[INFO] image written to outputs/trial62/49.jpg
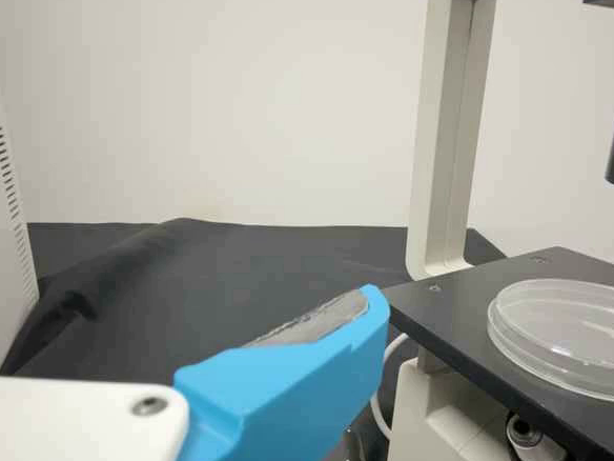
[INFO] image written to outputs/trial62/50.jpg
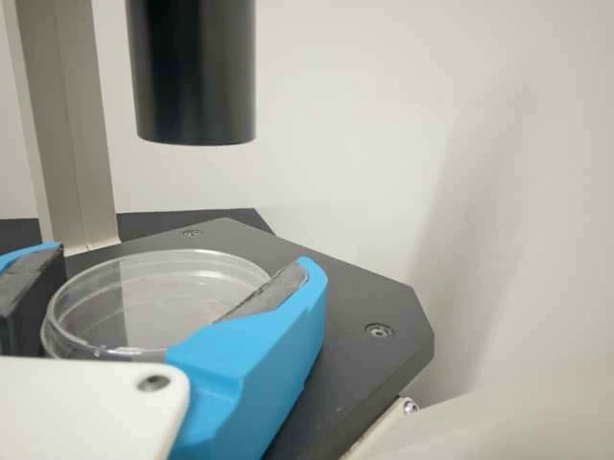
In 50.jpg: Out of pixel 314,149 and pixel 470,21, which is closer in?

pixel 470,21

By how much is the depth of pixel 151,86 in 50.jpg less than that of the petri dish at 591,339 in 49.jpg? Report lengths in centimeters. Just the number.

7.8

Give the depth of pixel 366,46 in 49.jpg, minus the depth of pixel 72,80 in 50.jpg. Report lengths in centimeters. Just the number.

57.5

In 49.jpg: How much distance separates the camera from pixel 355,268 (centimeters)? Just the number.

72.8

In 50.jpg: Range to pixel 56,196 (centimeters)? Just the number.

26.2

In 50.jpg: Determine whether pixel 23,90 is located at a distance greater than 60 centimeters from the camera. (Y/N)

N

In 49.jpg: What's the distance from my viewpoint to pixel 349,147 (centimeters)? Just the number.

88.0

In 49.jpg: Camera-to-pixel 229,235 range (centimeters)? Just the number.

88.8

